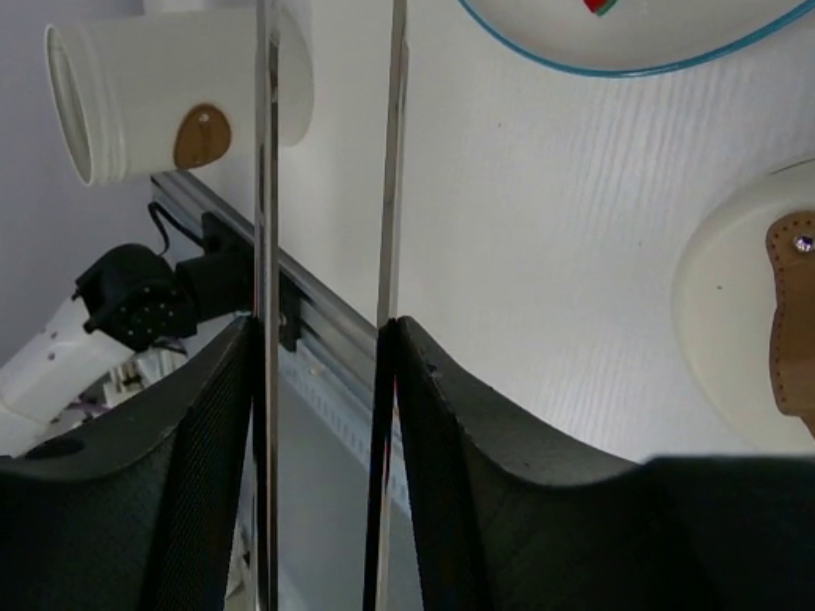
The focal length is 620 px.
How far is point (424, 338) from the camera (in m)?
0.13
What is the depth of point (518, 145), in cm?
28.4
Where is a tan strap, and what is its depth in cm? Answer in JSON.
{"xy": [804, 237], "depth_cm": 17.2}
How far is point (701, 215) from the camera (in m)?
0.22
